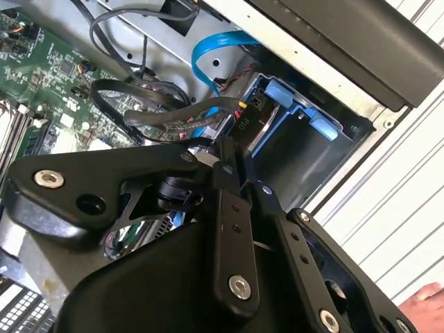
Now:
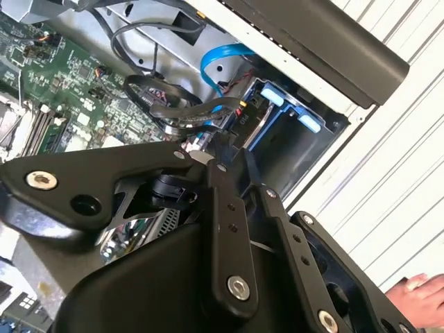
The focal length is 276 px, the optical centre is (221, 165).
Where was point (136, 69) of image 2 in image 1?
[124, 64]
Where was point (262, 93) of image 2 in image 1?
[266, 92]
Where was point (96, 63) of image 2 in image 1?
[80, 58]
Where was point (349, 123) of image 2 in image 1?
[374, 129]
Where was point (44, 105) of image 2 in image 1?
[21, 105]
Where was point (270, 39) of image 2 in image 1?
[277, 24]
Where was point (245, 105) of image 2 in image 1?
[245, 106]
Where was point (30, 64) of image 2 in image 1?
[6, 59]
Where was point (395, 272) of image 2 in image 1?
[409, 285]
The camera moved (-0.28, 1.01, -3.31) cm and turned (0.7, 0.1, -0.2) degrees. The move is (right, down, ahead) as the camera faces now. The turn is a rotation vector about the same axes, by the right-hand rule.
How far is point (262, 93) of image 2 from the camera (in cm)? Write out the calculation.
Same point in image 1: (266, 92)
Lens distortion: small
With the camera's turn undone = (266, 92) rotated by (-0.7, -0.1, 0.2) degrees = (266, 96)
Disparity in x = 266 - 262 = 4 px, too small to triangulate
Depth: about 18.5 cm
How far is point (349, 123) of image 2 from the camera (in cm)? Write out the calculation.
Same point in image 1: (374, 129)
Lens distortion: small
With the camera's turn undone = (374, 129) rotated by (-0.7, -0.1, 0.2) degrees = (373, 133)
Disparity in x = 373 - 349 = 24 px
Pixels from centre = 373 - 221 = 152 px
Depth = (focal length * move right - pixels from centre * move ahead) / disparity = (276 * (-0.28) - 152 * (-3.31)) / 24 = (-77.28 - (-503.12)) / 24 = 425.84 / 24 = 17.7 cm
